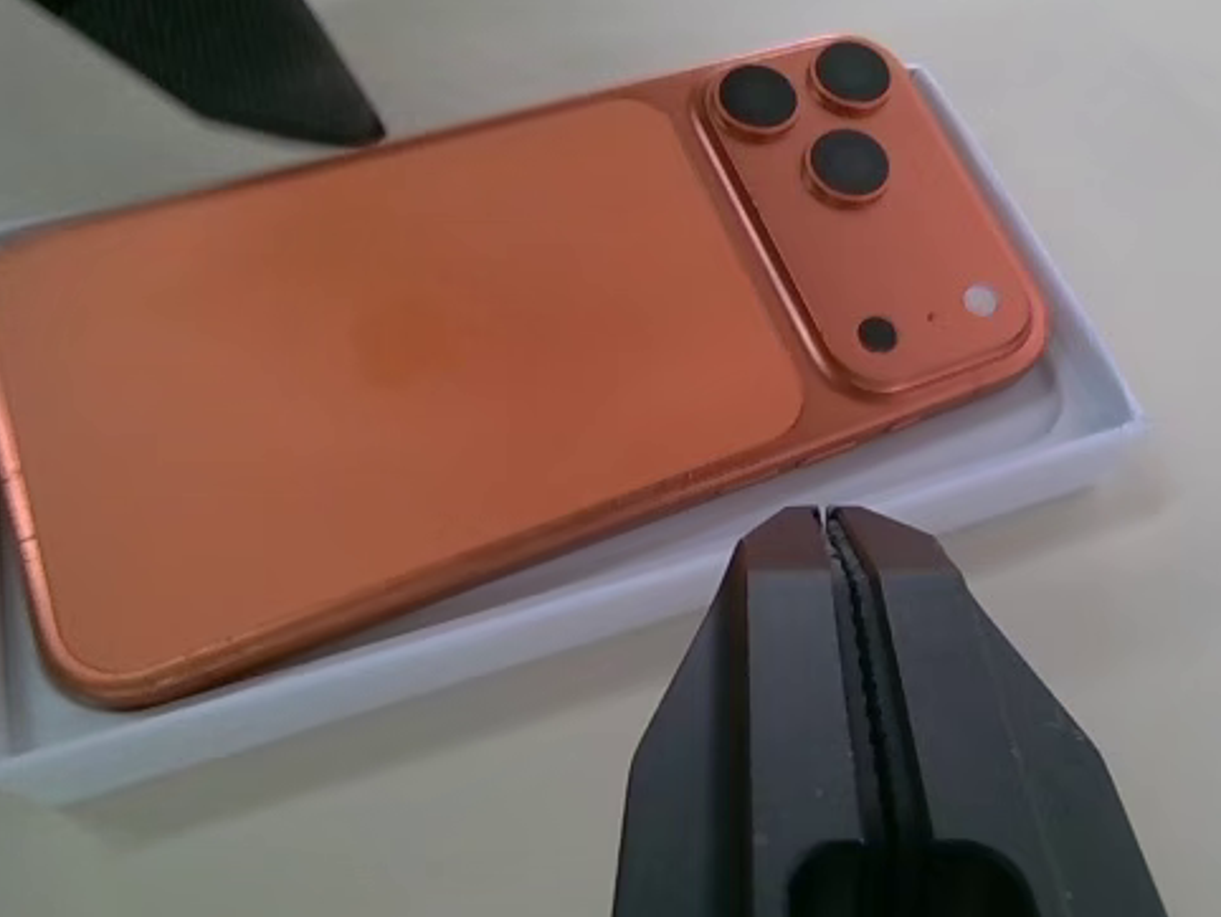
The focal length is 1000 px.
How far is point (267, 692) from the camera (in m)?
0.136
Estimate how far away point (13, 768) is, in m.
0.130
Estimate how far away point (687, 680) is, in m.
0.072
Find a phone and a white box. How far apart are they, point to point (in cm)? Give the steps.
Phone: pixel (791, 226), depth ≈ 18.0 cm
White box: pixel (1050, 434), depth ≈ 18.3 cm
Gap across the image ≈ 6.0 cm
Depth gap = 18.3 − 18.0 = 0.3 cm
Straight-line distance = √(gap across the image² + depth gap²) = √(6.0² + 0.3²) = 6.0 cm
